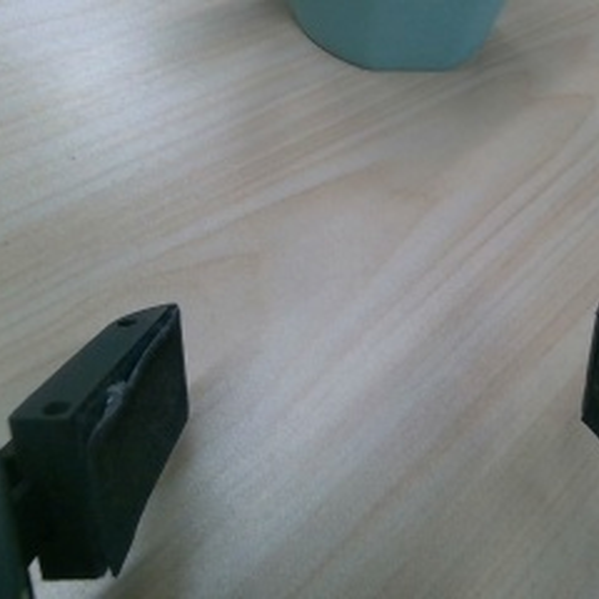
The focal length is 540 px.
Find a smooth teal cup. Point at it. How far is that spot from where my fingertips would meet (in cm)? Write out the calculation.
Where the fingertips would meet: pixel (380, 335), depth ≈ 11.4 cm
Smooth teal cup: pixel (383, 33), depth ≈ 16.9 cm
Forward = object depth - fingertip depth = 16.9 - 11.4 = 5.5 cm
Right of the fingertips ≈ 0.6 cm
Down from the fingertips ≈ -9.1 cm
Straight-line distance = sqrt(forward^2 + right^2 + down^2) = sqrt(5.5^2 + 0.6^2 + (-9.1)^2) = 10.6 cm
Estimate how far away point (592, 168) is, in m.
0.169
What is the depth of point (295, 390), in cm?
12.0
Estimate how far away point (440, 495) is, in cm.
11.3
